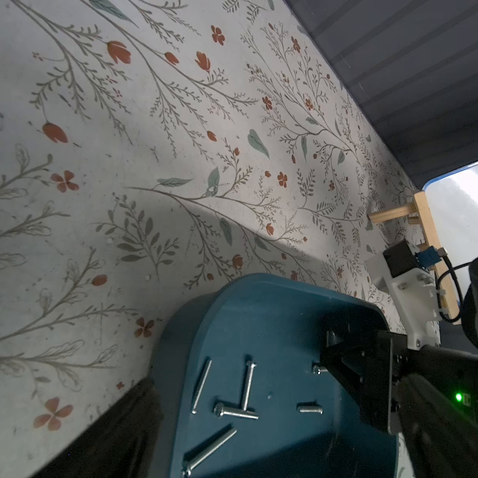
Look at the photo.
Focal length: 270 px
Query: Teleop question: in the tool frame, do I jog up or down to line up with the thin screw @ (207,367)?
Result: Down.
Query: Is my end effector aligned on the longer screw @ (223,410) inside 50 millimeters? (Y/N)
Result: N.
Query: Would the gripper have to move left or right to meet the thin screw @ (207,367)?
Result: Left.
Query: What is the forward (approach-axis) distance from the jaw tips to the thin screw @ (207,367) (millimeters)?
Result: 68 millimeters.
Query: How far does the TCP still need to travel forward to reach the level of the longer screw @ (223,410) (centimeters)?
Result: 5.6 centimeters.
